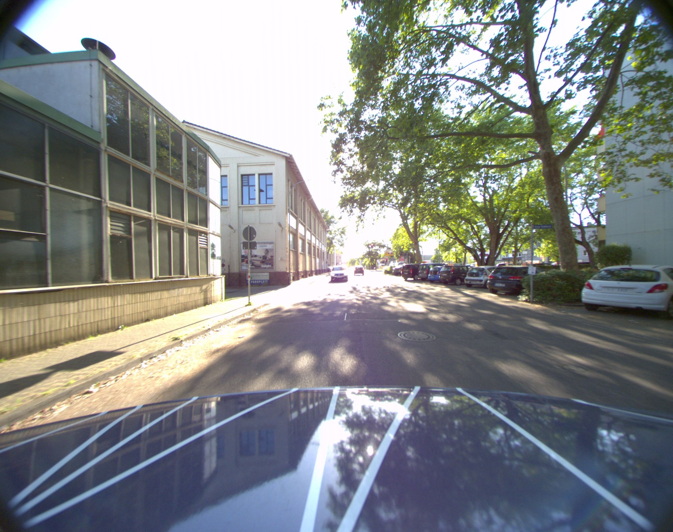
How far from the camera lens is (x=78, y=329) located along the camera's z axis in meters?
4.84

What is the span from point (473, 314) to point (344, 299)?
613cm

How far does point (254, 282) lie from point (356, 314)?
1436cm

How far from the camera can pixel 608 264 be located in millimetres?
19032

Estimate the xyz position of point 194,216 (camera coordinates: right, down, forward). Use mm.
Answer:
(-5385, -1965, 8867)

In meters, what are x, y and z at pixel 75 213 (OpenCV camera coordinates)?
(-5.85, -1.23, 5.28)

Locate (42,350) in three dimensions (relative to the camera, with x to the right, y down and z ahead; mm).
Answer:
(-5329, 1482, 4270)

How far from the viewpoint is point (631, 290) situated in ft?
21.9

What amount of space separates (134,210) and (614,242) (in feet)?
106

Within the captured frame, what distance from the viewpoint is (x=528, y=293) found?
9.75 m

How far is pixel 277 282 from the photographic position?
804 inches

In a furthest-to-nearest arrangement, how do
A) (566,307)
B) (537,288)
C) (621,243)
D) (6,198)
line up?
(621,243) > (537,288) > (566,307) > (6,198)

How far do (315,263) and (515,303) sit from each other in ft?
102

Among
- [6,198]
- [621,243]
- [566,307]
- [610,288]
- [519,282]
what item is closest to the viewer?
[6,198]

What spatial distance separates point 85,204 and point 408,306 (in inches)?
413

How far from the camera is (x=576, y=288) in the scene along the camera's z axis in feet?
30.4

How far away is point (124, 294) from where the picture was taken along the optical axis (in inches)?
230

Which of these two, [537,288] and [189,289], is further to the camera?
[537,288]

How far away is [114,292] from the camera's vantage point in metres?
5.62

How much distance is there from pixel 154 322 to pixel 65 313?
2.21 metres

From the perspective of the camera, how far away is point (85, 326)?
4963 millimetres

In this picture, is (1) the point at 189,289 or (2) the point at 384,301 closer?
(1) the point at 189,289

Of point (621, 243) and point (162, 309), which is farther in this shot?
point (621, 243)
